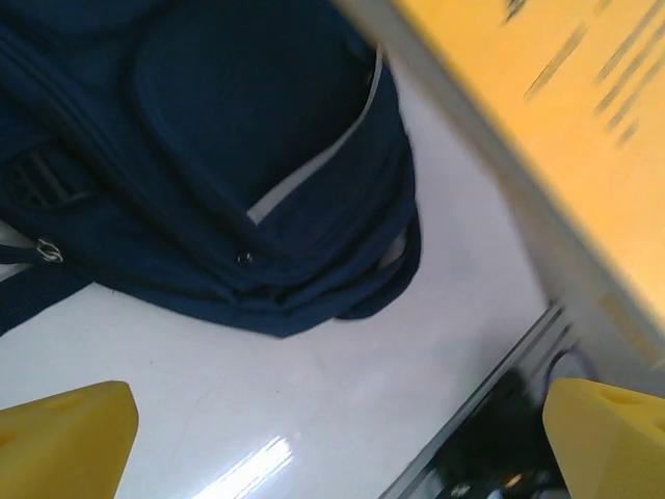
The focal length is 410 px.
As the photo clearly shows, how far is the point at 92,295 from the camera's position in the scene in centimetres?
24.2

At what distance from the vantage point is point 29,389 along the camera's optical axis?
0.21 m

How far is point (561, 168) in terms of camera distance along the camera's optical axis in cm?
12.7

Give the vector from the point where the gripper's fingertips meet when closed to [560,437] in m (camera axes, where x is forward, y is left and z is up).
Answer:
(-0.005, -0.048, -0.006)

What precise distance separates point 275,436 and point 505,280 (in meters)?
0.40

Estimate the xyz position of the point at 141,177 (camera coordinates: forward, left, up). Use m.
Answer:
(0.218, 0.102, 0.038)

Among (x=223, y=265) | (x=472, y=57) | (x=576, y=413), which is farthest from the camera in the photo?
(x=223, y=265)

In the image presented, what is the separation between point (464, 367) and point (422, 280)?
10.9cm

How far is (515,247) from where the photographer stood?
0.60 meters

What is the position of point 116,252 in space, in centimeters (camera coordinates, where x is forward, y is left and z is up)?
(22.6, 12.0, -0.2)

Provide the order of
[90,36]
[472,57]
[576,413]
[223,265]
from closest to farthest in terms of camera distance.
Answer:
[576,413], [472,57], [90,36], [223,265]

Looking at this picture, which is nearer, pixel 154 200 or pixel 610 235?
pixel 610 235

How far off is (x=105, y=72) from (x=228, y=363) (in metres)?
0.19

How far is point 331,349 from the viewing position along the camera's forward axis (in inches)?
13.52

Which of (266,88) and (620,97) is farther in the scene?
(266,88)

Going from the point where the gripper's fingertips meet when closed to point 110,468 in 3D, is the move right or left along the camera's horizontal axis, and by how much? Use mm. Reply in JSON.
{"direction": "left", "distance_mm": 49}

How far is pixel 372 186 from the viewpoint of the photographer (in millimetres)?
331

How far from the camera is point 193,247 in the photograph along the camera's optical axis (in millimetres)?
236

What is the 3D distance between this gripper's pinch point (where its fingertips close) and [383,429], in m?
0.29

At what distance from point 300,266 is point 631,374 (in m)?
0.62

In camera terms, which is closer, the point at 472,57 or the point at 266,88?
the point at 472,57

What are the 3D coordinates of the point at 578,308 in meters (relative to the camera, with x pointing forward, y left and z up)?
(0.652, -0.394, -0.095)

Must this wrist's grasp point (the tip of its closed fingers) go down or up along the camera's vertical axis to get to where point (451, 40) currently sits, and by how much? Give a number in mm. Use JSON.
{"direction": "up", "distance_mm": 93}

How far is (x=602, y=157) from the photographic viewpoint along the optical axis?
0.13 meters

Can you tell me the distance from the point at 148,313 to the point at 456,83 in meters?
0.23

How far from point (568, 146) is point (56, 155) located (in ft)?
0.77

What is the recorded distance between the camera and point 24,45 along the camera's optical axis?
0.603 ft
